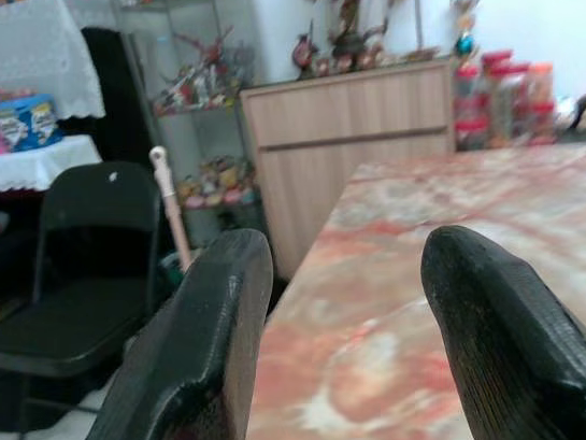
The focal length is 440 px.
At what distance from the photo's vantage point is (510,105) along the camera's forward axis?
1.30 meters

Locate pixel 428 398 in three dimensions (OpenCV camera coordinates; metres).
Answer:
(0.093, 0.123, 0.295)

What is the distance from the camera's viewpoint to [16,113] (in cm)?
152.1

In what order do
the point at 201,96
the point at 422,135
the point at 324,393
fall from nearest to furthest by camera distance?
1. the point at 324,393
2. the point at 422,135
3. the point at 201,96

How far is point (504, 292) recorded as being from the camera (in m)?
0.07

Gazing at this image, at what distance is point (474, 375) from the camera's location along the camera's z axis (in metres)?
0.08

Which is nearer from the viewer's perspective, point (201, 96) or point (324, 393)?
point (324, 393)

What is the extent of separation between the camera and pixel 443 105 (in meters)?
1.07

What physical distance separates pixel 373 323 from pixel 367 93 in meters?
0.85

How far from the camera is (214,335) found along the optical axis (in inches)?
2.44

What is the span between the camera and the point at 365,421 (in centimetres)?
28.7

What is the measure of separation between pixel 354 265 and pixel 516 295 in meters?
0.43

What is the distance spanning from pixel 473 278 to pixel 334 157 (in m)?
1.16

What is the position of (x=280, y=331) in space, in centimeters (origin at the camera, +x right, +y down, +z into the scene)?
(-1.2, 10.2, 39.8)

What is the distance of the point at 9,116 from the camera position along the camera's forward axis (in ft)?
5.00

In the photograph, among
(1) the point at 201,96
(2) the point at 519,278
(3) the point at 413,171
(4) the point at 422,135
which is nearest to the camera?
(2) the point at 519,278

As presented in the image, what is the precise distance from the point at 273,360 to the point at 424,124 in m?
0.90

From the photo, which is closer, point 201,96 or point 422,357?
point 422,357

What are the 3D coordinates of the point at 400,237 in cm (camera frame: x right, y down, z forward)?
(13.5, 2.2, 54.1)

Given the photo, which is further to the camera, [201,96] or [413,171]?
[201,96]

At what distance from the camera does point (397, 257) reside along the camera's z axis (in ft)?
1.62

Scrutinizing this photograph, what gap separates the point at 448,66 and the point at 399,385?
926mm

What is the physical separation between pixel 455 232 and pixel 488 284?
0.081 feet
